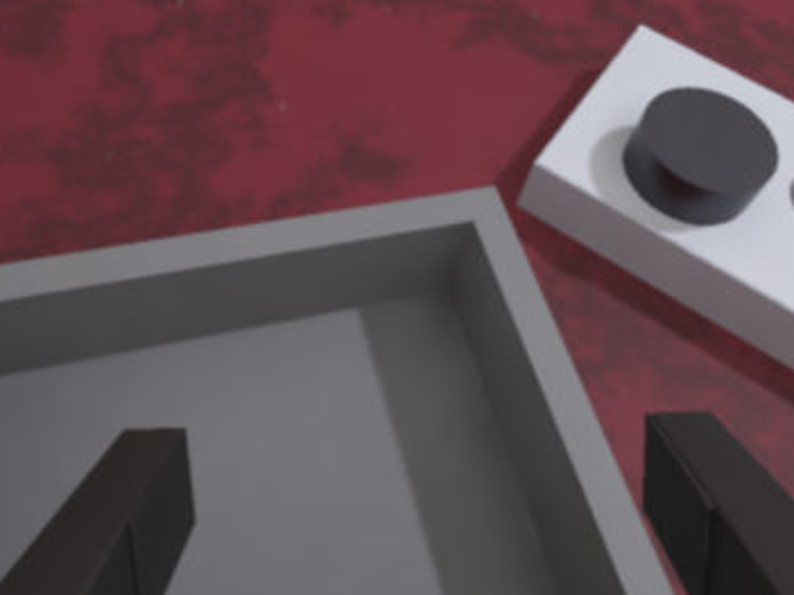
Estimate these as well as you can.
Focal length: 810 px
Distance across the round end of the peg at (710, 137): 31 mm
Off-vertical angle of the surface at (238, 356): 90 deg
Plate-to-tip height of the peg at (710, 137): 12 mm
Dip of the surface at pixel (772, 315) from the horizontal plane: 89 deg
